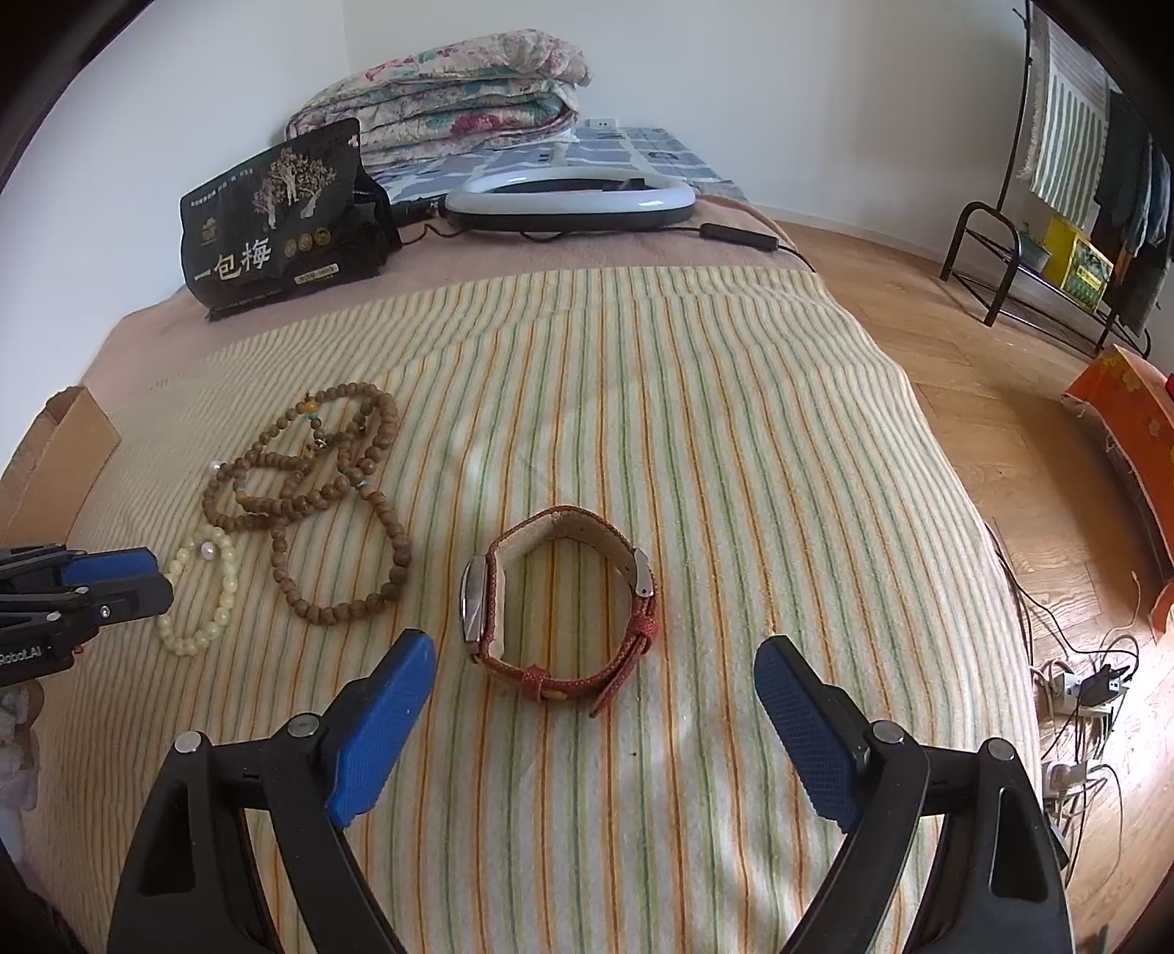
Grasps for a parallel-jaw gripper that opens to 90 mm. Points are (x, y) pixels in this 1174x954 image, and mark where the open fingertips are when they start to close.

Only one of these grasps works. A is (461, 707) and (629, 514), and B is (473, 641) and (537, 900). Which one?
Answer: A

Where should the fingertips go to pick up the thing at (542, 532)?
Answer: [[438, 636], [686, 586]]

